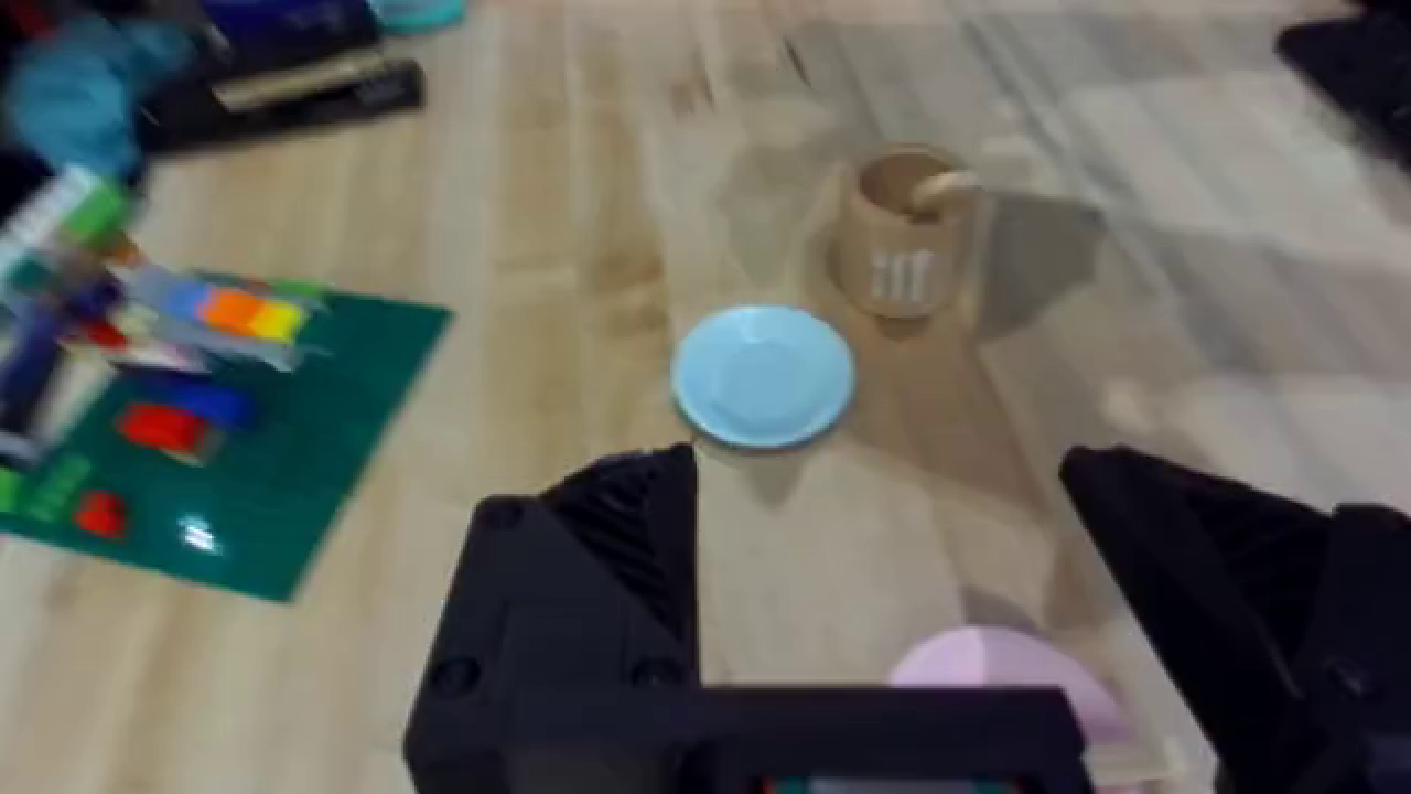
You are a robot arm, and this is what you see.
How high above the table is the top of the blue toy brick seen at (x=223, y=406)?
2.6 centimeters
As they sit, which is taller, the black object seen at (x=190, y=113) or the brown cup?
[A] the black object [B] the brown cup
B
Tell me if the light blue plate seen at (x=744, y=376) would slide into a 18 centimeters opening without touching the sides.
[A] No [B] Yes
B
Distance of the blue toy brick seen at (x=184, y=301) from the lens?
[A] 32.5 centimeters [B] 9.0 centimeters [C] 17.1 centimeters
A
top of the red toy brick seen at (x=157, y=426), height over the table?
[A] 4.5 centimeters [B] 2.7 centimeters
B
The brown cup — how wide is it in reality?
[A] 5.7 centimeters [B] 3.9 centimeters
A
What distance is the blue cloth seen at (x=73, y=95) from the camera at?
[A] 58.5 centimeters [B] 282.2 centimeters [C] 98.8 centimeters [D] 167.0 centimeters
A
